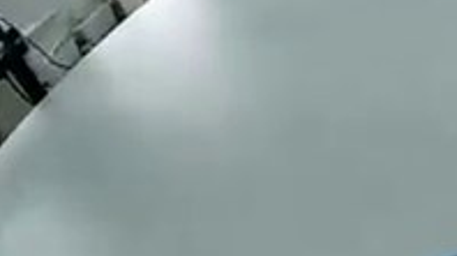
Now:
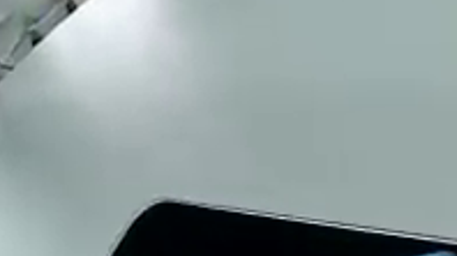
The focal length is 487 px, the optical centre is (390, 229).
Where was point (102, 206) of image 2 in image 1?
out of view
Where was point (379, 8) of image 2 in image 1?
out of view
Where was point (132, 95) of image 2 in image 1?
[287, 115]
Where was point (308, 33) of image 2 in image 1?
out of view
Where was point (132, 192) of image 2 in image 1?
out of view
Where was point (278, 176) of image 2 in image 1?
out of view
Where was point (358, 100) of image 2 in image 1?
out of view
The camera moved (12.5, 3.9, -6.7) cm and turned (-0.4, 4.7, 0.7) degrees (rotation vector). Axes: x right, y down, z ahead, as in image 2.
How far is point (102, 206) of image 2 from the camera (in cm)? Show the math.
In image 1: out of view, so can't triangulate
Depth by eye ≈ 26.3 cm
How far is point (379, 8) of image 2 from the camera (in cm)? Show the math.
In image 1: out of view, so can't triangulate
Depth by eye ≈ 33.0 cm
